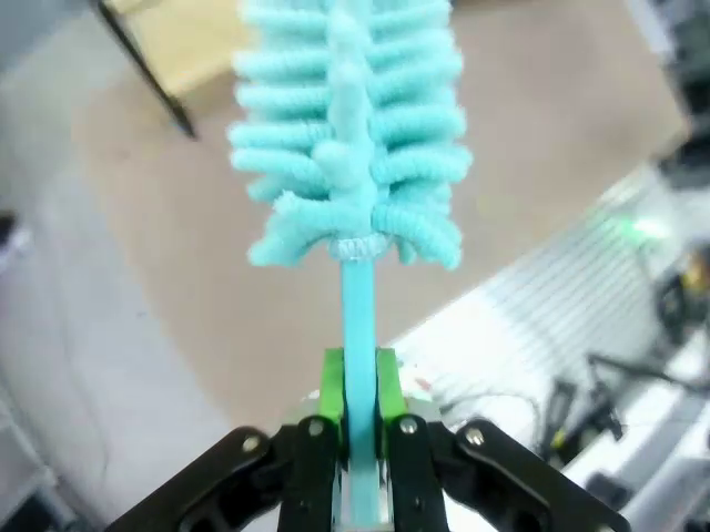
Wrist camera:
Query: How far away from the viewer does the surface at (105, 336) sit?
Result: 1244 mm
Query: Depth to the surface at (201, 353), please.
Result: 560 mm
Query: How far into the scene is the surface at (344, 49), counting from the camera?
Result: 99 mm
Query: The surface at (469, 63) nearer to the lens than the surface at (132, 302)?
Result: yes
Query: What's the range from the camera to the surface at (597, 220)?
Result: 835 mm
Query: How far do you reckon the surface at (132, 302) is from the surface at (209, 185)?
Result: 929 mm
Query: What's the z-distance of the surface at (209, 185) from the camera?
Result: 557 mm
